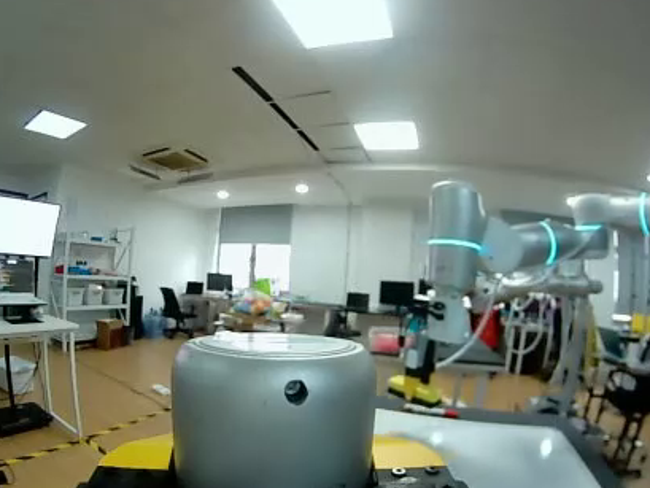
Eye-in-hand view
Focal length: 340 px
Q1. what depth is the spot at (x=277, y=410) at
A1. 6.2 cm

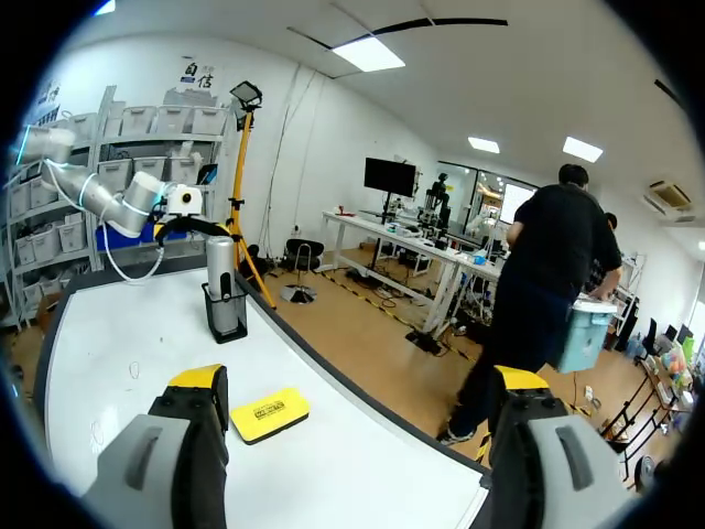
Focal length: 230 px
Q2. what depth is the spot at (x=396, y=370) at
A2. 148.3 cm

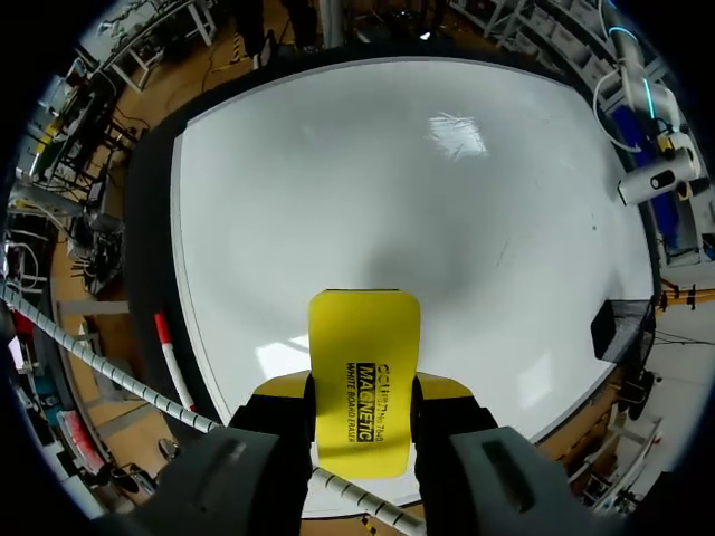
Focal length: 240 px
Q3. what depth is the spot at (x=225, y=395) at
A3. 19.7 cm

